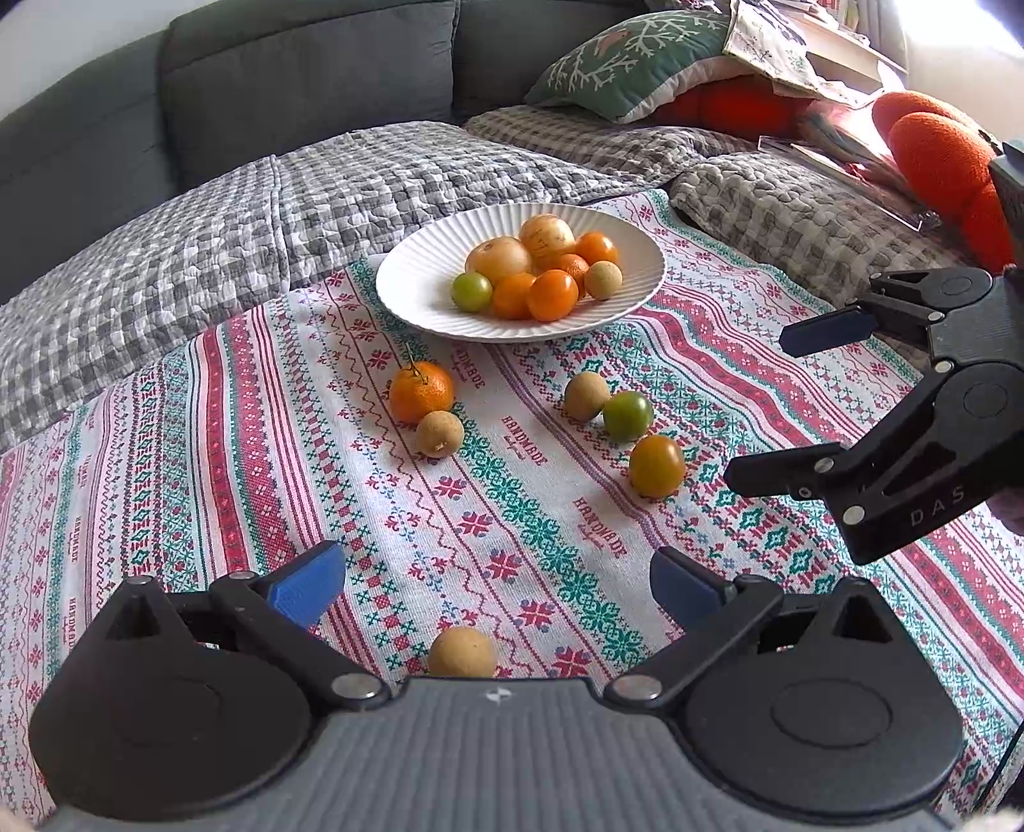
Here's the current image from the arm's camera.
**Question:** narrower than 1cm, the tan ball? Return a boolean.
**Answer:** False

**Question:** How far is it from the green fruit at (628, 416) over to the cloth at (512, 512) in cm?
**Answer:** Roughly 8.0cm

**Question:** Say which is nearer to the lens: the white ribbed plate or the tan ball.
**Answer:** The tan ball

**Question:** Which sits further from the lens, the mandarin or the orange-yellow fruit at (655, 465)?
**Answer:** The mandarin

